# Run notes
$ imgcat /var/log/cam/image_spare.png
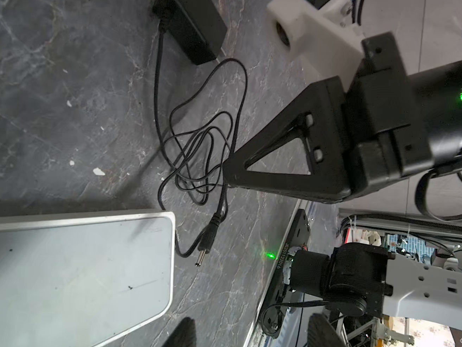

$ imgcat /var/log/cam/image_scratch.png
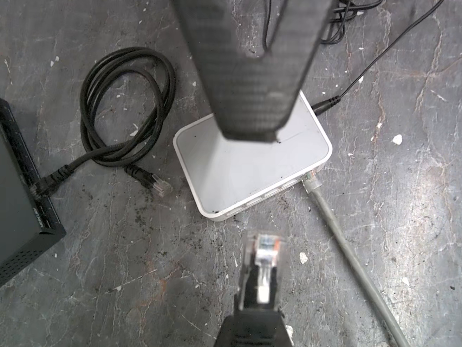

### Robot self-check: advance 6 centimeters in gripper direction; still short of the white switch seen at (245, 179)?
yes

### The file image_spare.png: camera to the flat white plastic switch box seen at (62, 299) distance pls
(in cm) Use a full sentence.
The flat white plastic switch box seen at (62, 299) is at a depth of 11.6 centimeters.

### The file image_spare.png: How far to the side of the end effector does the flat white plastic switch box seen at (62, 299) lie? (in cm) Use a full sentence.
Measured left/right from the fingertips, the flat white plastic switch box seen at (62, 299) sits 9.2 centimeters to the left.

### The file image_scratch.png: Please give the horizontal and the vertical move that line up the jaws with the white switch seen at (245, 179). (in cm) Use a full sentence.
The end effector points straight at the white switch seen at (245, 179) after shifting 0.3 centimeters to the left and 2.2 centimeters up.

